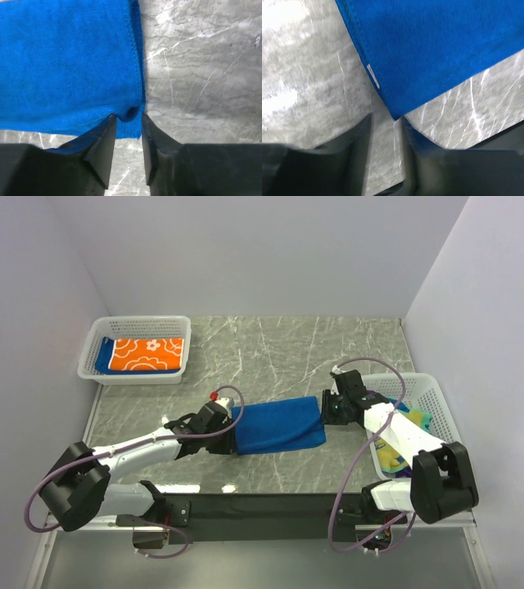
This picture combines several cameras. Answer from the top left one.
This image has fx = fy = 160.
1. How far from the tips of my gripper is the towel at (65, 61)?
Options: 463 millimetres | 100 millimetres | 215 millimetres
100 millimetres
